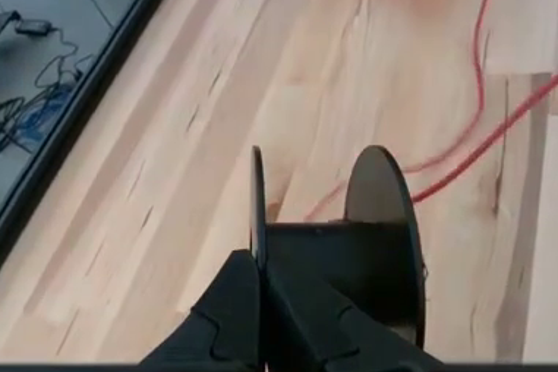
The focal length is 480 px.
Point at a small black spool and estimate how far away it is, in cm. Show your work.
Location: (359, 251)
Opposite edges: (251, 246), (419, 246)
Size in the image = 419 - 251 = 168 px
Actual size: about 3.8 cm
Depth = focal length * actual size / size in the image = 480 * 3.8 / 168 = 10.9 cm
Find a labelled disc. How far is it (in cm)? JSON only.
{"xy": [378, 202], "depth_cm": 12.7}
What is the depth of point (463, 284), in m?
0.220
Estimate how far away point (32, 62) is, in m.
2.399
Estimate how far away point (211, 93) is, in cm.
38.7
